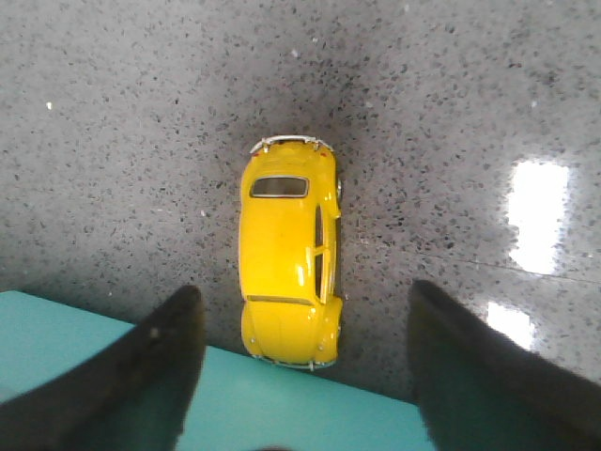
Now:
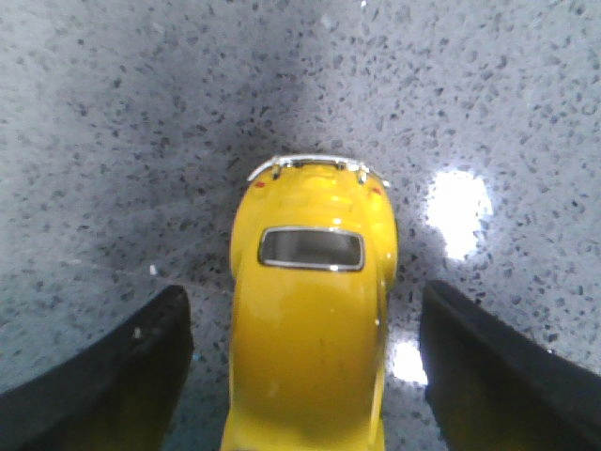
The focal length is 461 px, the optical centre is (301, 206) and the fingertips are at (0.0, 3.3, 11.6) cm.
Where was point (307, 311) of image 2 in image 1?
[274, 221]
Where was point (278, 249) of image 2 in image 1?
[261, 189]
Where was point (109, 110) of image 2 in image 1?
[173, 118]
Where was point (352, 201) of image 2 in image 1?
[306, 160]
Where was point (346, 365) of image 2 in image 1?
[295, 254]
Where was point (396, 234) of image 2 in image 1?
[336, 180]
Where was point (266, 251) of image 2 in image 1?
[254, 190]
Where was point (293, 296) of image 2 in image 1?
[267, 214]
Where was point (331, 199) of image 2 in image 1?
[293, 160]
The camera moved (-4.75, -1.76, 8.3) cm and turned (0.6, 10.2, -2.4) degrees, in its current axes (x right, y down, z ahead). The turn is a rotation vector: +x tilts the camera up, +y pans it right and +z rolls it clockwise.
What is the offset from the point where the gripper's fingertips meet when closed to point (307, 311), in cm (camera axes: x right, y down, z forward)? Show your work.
Same point in image 1: (274, 221)
Lens distortion: small
Without the rotation = (274, 221) rotated by (-0.6, -10.2, 2.4) degrees = (189, 223)
Shift in x = 189 - 307 = -118 px
Pixels from centre = 189 - 301 = -112 px
Depth = (focal length × move right - pixels from centre × move ahead) / shift = (461 × (-4.75) - (-112) × 8.3) / (-118) = (-2189.75 - (-929.6)) / (-118) = -1260.15 / (-118) = 10.7 cm
Right of the camera = (x - centre x) × depth / focal length = (307 - 301) × 10.7 / 461 = 0.1 cm
Down from the camera = (y - centre y) × depth / focal length = (311 - 206) × 10.7 / 461 = 2.4 cm
From the fingertips = (right, down, depth) - fingertips = (0.1, 2.4, 10.7) - (0.0, 3.3, 11.6) = (0.1, -0.9, -0.9) cm
Between the fingers? maybe
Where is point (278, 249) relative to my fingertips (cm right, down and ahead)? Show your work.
Same point in image 1: (261, 189)
Lens distortion: small
Without the rotation = (261, 189) rotated by (-0.6, -10.2, 2.4) degrees = (177, 190)
Shift in x = 177 - 278 = -101 px
Pixels from centre = 177 - 301 = -124 px
Depth = (focal length × move right - pixels from centre × move ahead) / shift = (461 × (-4.75) - (-124) × 8.3) / (-101) = (-2189.75 - (-1029.2)) / (-101) = -1160.55 / (-101) = 11.5 cm
Right of the camera = (x - centre x) × depth / focal length = (278 - 301) × 11.5 / 461 = -0.6 cm
Down from the camera = (y - centre y) × depth / focal length = (249 - 206) × 11.5 / 461 = 1.1 cm
From the fingertips = (right, down, depth) - fingertips = (-0.6, 1.1, 11.5) - (0.0, 3.3, 11.6) = (-0.6, -2.2, -0.1) cm
Between the fingers? no
